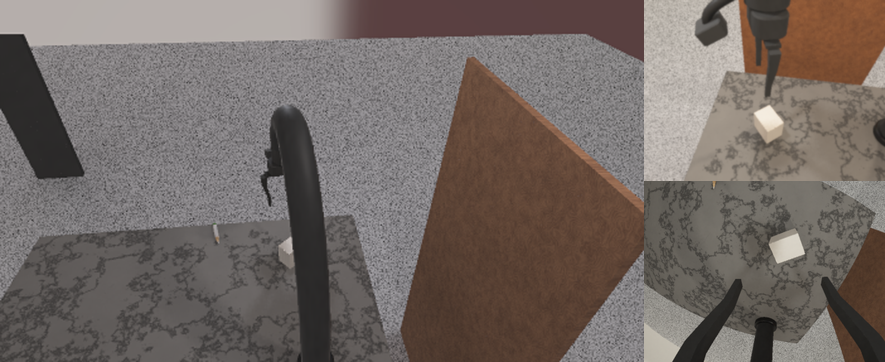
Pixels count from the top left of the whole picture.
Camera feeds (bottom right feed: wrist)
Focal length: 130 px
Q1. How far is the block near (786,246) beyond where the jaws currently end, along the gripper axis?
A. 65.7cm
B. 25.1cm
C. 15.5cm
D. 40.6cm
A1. C

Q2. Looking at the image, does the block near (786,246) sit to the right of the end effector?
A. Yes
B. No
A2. A

